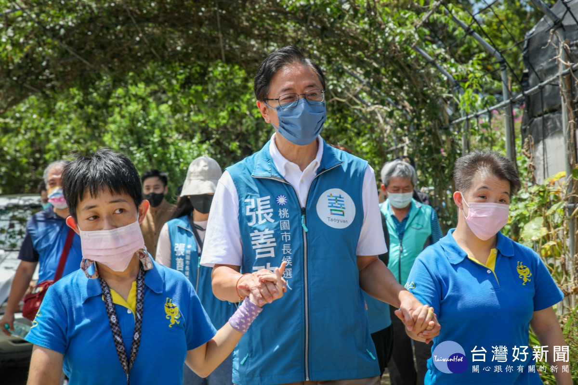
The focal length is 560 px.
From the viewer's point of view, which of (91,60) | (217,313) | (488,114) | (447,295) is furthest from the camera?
(91,60)

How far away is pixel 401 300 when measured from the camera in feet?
6.98

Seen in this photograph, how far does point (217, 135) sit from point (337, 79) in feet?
21.9

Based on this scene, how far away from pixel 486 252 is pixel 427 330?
0.72 metres

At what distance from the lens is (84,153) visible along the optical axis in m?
2.41

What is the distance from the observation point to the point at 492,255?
2.56 meters

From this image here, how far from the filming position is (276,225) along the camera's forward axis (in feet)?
7.29

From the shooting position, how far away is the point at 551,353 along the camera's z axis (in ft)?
8.04

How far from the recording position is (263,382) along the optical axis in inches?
84.8

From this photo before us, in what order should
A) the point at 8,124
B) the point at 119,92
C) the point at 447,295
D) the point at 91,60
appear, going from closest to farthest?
the point at 447,295, the point at 91,60, the point at 119,92, the point at 8,124

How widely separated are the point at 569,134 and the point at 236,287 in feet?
10.4

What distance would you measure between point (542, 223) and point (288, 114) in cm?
287

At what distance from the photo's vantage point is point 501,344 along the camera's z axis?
237 centimetres

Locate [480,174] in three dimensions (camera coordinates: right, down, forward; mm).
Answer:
(909, -86, 2641)

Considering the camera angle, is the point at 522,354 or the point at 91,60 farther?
the point at 91,60

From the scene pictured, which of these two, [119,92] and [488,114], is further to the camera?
[119,92]

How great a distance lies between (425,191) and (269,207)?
16.3 feet

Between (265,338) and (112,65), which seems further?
(112,65)

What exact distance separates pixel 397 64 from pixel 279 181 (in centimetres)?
426

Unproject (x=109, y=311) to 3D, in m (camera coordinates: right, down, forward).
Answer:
(-0.60, 0.40, 1.87)

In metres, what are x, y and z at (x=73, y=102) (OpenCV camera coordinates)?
(-3.89, -1.63, 10.06)

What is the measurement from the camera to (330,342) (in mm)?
2145

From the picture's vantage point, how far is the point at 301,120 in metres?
2.36
